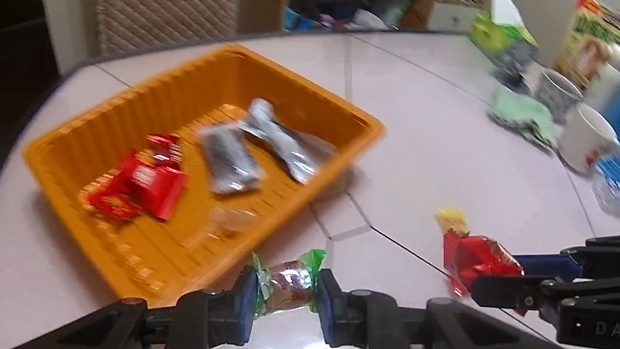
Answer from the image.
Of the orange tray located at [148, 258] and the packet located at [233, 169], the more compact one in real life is the packet.
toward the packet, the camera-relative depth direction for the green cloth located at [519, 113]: closer
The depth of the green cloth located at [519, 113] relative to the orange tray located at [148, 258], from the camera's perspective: farther.
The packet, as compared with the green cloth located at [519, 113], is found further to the left in the image.
